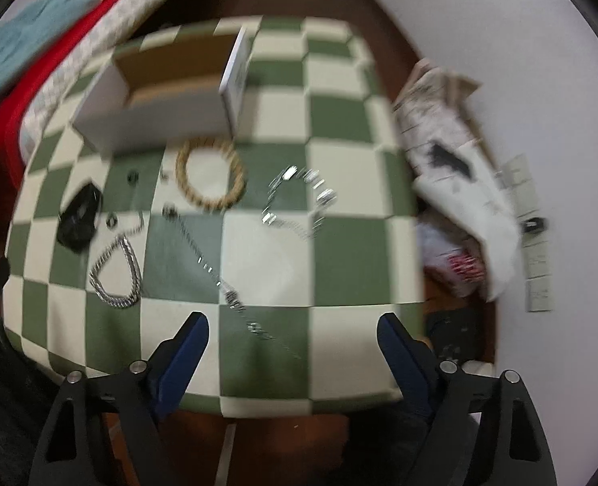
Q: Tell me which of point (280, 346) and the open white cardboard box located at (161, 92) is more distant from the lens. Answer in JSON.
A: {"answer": "open white cardboard box located at (161, 92)"}
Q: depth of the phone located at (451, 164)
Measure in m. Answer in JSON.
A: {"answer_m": 0.531}
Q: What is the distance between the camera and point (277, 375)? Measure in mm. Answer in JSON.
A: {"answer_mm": 181}
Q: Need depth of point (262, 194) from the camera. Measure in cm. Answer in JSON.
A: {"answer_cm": 21.8}
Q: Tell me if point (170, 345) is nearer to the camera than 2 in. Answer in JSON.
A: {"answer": false}
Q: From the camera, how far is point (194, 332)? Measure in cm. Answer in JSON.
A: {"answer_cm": 8.9}
